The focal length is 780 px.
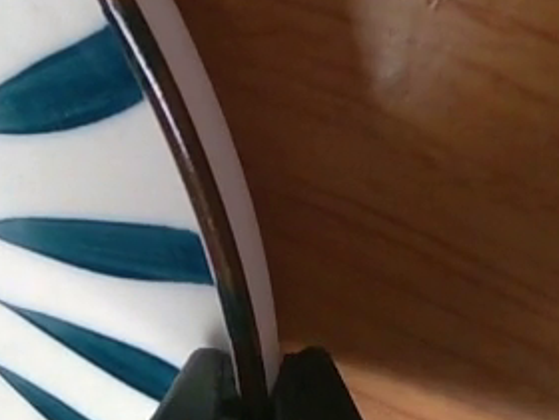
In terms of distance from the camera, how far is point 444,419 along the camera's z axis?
0.105 meters

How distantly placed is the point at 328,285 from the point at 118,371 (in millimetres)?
32

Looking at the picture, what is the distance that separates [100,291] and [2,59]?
0.032 metres

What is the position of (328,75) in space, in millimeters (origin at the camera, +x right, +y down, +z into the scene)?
(5, -14, 83)

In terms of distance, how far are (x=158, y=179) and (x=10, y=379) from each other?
55 millimetres

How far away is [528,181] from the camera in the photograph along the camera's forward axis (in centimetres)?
8.1

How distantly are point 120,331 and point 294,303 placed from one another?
0.023 meters

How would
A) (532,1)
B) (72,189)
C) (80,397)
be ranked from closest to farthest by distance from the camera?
(532,1), (72,189), (80,397)

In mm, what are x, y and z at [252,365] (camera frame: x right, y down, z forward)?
(-3, 16, 86)

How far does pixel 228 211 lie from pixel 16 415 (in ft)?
0.230

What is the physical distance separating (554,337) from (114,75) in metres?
0.056

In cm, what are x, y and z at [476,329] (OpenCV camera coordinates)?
(2.3, 1.4, 9.4)

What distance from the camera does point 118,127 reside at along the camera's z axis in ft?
0.282

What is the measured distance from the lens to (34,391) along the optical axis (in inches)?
4.82

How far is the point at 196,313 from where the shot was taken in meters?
0.096

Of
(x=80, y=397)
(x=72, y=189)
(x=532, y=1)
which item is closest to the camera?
(x=532, y=1)

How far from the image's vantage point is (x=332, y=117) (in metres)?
0.086

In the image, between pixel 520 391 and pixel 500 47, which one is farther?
pixel 520 391

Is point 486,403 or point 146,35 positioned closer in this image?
point 146,35

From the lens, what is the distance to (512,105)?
0.251 ft

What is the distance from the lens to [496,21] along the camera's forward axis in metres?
0.072

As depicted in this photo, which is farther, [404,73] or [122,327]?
[122,327]

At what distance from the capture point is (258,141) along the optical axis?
0.300 feet
